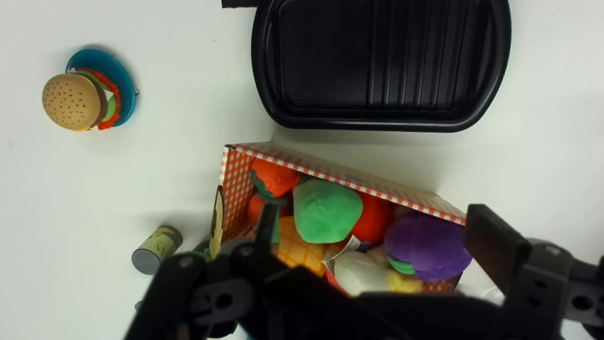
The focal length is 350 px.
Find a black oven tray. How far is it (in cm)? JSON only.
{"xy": [373, 123], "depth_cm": 38.4}
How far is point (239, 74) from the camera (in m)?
0.413
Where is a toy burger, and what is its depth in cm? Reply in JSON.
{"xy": [73, 101], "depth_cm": 39.4}
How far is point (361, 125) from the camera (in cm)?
38.7
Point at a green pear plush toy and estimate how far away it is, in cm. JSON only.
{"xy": [326, 211], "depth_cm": 32.0}
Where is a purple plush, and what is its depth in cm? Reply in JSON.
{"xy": [427, 248], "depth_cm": 32.8}
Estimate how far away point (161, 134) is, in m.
0.461
